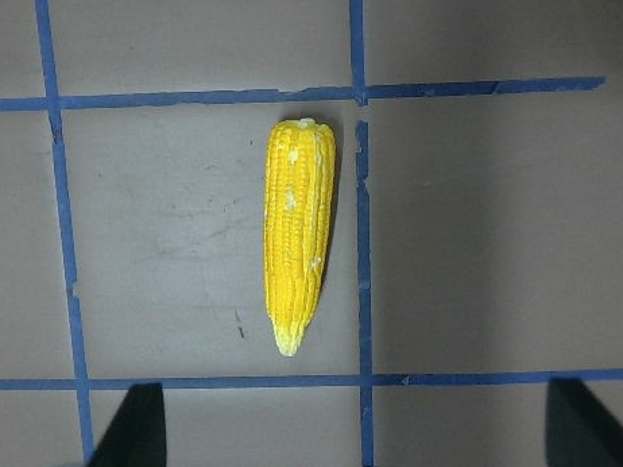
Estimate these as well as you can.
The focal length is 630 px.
In the end effector frame, the vertical misalignment between the approach axis and the corn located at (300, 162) is 0.032 meters up.
From the lens, the corn is about 0.437 meters away.
Laterally, the corn lies away from the gripper tips by 0.016 meters to the left.
